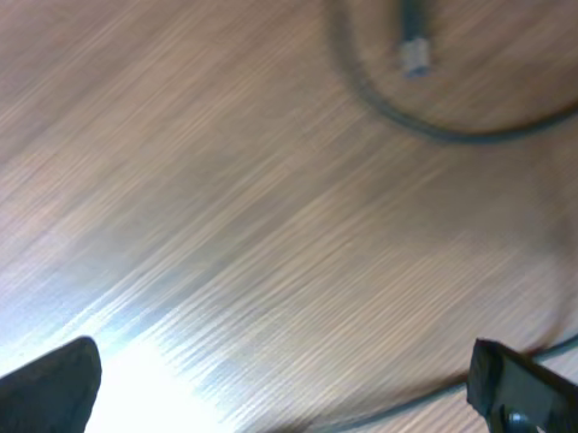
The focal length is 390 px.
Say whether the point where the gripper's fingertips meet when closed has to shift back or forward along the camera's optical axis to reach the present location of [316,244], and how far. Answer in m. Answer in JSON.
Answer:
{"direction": "forward", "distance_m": 0.085}

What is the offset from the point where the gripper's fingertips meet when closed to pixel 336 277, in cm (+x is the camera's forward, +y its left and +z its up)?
(8.3, -2.2, 0.7)

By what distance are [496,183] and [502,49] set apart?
60mm

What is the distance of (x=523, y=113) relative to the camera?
0.559 ft

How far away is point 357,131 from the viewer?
18.0 centimetres

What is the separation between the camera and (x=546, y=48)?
0.171 m

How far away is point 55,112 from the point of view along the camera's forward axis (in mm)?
200

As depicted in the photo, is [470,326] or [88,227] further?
[88,227]

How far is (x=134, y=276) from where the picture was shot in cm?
19.0

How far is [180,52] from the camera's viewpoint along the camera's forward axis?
19.3 cm

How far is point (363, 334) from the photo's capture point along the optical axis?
17.5cm

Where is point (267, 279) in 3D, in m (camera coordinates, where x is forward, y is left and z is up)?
(0.182, 0.010, -0.029)

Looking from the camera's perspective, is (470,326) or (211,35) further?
(211,35)

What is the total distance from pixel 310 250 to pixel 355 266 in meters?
0.022

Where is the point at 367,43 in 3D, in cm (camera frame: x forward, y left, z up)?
(18.1, -3.7, 8.1)

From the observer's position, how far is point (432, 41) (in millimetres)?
177

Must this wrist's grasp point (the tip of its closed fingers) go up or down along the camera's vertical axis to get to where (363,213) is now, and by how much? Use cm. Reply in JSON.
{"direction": "up", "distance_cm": 3.6}

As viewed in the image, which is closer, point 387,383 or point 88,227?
point 387,383

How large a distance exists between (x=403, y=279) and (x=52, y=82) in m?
0.202

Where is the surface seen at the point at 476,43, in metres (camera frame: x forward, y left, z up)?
(0.175, -0.085, 0.078)

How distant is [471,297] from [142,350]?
154 mm

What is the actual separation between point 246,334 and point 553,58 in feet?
0.609

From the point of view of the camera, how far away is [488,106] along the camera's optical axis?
0.567 feet

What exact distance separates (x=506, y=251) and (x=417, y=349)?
0.190ft

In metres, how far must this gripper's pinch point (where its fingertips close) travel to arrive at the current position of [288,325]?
0.086
